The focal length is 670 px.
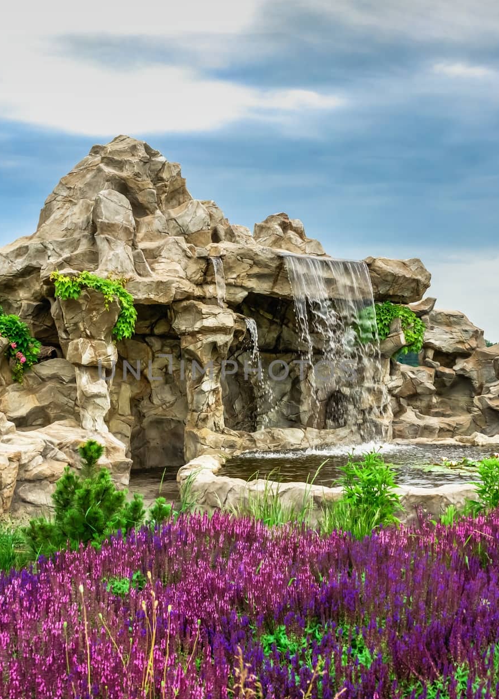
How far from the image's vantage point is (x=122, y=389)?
19.6 metres

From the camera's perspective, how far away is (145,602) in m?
2.69

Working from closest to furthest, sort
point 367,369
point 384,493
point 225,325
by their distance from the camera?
point 384,493 → point 225,325 → point 367,369

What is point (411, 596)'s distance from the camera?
308 centimetres

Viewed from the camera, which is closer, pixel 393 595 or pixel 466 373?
pixel 393 595

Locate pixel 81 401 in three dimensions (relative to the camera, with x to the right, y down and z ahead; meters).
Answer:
(-4.16, 1.29, 16.52)

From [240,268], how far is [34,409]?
7.13 m

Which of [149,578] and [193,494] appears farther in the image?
[193,494]

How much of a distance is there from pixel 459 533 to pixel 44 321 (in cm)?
1603

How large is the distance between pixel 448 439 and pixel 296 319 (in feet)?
20.7

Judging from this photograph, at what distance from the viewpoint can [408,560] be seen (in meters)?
3.75

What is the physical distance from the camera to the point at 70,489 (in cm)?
493

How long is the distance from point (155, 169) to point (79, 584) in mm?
19624

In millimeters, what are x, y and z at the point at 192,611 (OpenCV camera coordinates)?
(-254, 1166, 2961)

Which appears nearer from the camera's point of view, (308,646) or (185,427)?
(308,646)

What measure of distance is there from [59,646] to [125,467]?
10.4 meters

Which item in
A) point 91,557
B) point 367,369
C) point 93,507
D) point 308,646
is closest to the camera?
point 308,646

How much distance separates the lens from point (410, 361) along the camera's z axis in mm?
41284

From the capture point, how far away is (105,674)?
7.55 feet

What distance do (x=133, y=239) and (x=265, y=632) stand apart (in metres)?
16.8

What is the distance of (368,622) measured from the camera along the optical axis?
2883 mm

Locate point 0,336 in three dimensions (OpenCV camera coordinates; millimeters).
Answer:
(-6054, -315, 16163)

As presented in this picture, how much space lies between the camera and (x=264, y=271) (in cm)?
2022
